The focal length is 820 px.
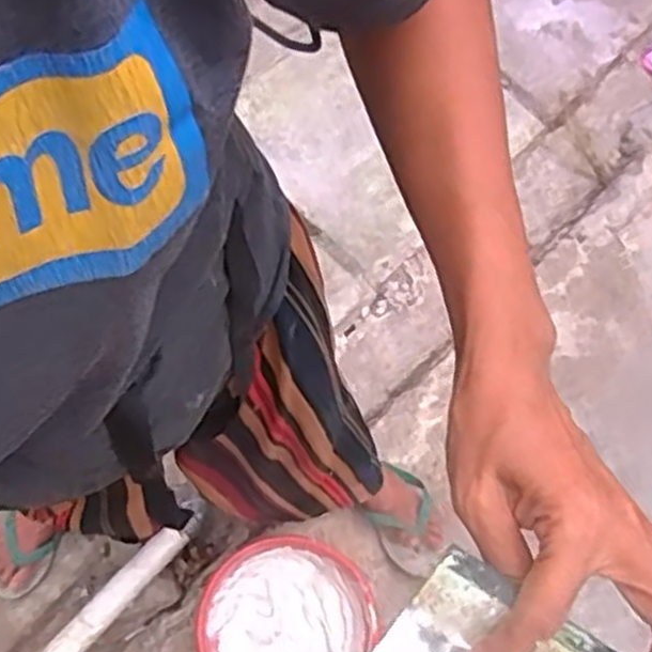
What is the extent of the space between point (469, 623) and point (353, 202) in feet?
4.41

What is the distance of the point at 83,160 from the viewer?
24.2 centimetres

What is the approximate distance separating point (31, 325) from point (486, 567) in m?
0.19

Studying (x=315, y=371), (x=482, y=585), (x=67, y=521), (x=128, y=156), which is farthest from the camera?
(x=67, y=521)

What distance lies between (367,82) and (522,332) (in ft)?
0.49

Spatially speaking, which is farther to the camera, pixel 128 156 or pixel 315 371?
pixel 315 371

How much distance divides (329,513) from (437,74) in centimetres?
95.0

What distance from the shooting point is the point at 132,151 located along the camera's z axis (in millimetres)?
241

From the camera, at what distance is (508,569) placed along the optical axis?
0.32 meters

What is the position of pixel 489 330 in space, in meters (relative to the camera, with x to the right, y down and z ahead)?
(0.068, 0.003, 0.349)

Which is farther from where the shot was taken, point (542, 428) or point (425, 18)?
point (425, 18)

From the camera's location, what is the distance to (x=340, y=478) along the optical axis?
44.99 inches

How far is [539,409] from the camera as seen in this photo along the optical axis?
1.093 ft

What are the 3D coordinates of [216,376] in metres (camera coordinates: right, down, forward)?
(-0.067, 0.031, 0.494)

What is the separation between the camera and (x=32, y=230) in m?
0.25

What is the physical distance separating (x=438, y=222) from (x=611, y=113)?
151.1 centimetres

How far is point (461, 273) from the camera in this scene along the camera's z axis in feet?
1.21

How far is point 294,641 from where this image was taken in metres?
1.15

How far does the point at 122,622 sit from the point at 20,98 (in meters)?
1.12

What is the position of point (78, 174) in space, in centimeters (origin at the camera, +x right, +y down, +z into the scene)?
(-7.3, -4.4, 24.6)

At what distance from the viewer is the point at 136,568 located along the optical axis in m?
1.14

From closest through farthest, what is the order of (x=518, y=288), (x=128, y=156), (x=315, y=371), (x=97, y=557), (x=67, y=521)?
(x=128, y=156), (x=518, y=288), (x=315, y=371), (x=67, y=521), (x=97, y=557)

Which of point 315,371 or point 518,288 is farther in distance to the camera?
point 315,371
